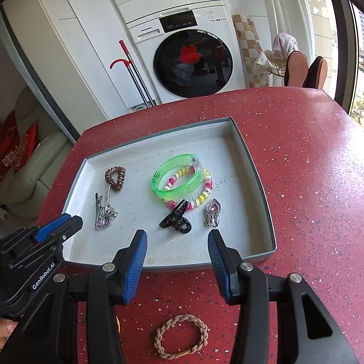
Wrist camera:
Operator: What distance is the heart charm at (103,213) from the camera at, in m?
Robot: Depth: 0.246 m.
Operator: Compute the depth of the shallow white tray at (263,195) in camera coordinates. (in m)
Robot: Roughly 0.161 m.
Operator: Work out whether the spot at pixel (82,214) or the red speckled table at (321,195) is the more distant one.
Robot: I'd go with the spot at pixel (82,214).
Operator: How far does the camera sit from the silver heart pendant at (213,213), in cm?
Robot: Maybe 19.3 cm.
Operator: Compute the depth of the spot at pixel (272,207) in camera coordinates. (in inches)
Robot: Looks like 7.3 in.
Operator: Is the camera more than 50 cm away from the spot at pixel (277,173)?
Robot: No
